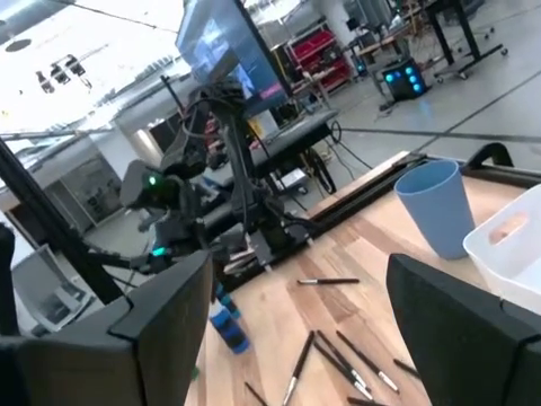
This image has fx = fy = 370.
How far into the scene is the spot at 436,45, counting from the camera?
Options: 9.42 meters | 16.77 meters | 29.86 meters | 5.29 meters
5.29 meters
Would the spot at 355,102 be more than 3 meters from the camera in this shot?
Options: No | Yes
Yes
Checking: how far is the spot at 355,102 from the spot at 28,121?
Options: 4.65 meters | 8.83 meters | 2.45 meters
4.65 meters
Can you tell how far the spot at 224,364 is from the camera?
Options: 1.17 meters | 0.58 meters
0.58 meters
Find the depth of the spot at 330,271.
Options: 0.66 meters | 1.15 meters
0.66 meters
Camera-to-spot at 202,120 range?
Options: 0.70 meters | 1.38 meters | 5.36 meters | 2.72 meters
0.70 meters
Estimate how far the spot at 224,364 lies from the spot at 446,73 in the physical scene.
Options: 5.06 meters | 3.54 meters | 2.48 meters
5.06 meters
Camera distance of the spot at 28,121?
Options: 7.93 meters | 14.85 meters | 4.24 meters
4.24 meters
